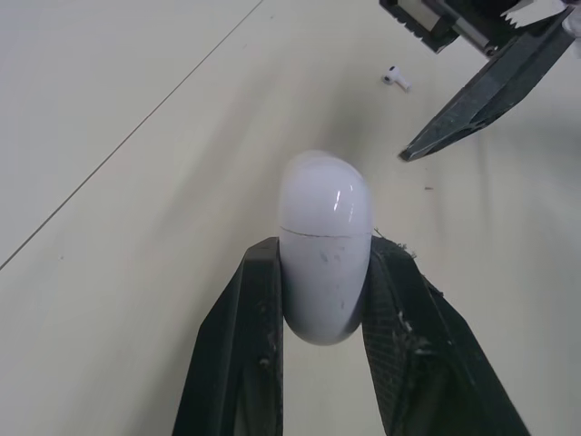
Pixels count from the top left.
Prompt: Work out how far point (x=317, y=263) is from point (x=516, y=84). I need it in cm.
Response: 9.0 centimetres

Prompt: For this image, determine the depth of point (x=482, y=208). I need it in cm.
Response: 27.0 centimetres

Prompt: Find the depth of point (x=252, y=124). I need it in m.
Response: 0.270 metres

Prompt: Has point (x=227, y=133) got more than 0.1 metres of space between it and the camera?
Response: yes

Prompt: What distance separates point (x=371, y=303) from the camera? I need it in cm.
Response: 7.5 centimetres

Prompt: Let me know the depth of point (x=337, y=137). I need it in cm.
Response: 28.2 centimetres

